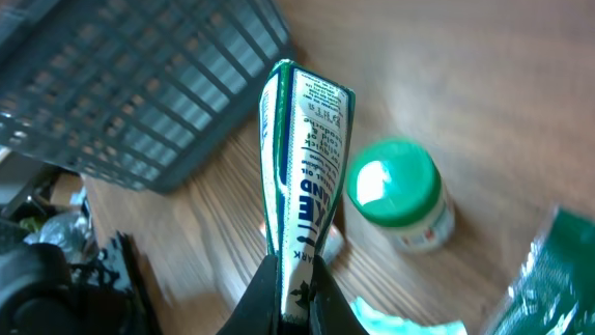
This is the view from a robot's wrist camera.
Pushing the package at column 565, row 299 leftward: does that bring it nearer the image centre?
Answer: yes
Suppose the package at column 565, row 299 gets nudged to the left in the picture; would it end up more centred?
Answer: yes
